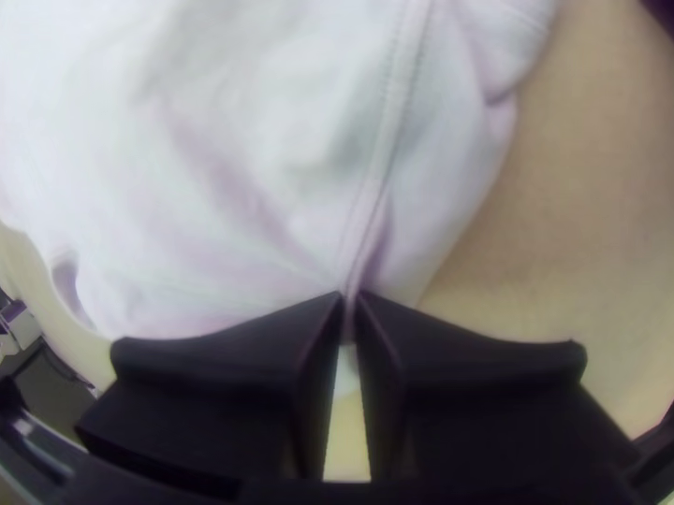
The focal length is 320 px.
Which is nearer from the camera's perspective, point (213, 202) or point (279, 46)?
point (279, 46)

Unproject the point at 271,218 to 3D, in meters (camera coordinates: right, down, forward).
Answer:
(-0.023, -0.012, 0.110)

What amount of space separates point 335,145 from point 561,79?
7.4 centimetres

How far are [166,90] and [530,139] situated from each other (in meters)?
0.126

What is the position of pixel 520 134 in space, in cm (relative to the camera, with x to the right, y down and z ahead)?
(5.6, -3.5, 8.1)

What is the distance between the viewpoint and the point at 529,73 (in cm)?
7.1

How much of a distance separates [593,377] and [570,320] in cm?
5.6

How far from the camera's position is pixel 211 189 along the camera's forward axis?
0.359 feet

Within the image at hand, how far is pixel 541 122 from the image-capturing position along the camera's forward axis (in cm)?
7.8

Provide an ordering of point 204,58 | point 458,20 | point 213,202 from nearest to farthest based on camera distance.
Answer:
1. point 458,20
2. point 204,58
3. point 213,202

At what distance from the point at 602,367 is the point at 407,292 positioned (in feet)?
0.403

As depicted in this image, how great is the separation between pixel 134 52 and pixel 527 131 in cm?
14.3

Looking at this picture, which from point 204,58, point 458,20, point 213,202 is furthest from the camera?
point 213,202

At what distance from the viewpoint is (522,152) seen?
8.4 cm

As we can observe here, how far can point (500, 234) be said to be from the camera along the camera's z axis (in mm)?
99

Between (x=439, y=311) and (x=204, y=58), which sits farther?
(x=439, y=311)

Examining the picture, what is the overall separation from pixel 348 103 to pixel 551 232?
0.265 ft

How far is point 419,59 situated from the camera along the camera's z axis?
0.074 m

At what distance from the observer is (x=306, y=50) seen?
0.262 feet

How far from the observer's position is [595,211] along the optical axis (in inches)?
3.35

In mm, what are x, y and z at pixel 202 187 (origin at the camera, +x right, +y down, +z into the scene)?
(-50, -23, 110)

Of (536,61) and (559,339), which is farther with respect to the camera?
(559,339)

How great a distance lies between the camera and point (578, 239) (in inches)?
3.61
